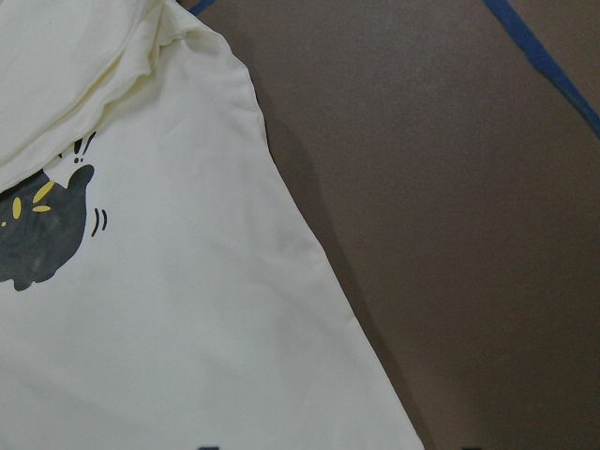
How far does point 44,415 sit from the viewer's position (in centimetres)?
30.9

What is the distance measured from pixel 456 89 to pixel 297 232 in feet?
0.401

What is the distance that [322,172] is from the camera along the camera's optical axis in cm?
26.8

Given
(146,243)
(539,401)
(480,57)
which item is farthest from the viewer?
(146,243)

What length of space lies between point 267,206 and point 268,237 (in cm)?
2.0

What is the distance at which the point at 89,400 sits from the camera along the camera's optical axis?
0.296 meters

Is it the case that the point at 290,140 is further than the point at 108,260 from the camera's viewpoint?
No

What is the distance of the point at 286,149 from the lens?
282 millimetres

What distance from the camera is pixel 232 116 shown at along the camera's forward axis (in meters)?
0.301

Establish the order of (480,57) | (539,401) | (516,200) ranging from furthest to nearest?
(480,57)
(516,200)
(539,401)

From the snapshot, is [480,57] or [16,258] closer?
[480,57]

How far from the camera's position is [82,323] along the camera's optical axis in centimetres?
31.4

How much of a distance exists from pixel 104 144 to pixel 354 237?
22.4cm

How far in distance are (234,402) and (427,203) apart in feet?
0.522

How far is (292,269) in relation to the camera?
0.255 m

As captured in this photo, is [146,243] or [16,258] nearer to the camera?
[146,243]

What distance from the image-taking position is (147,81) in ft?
1.140

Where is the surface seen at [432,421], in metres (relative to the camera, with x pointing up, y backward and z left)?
(-0.098, -0.214, -0.065)

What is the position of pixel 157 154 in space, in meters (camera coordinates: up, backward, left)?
(0.051, -0.322, 0.106)

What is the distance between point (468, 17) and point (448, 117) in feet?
0.206

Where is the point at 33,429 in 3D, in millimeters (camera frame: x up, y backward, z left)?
(-149, -311, 193)

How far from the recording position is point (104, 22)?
0.381m

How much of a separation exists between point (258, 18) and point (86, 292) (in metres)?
0.238
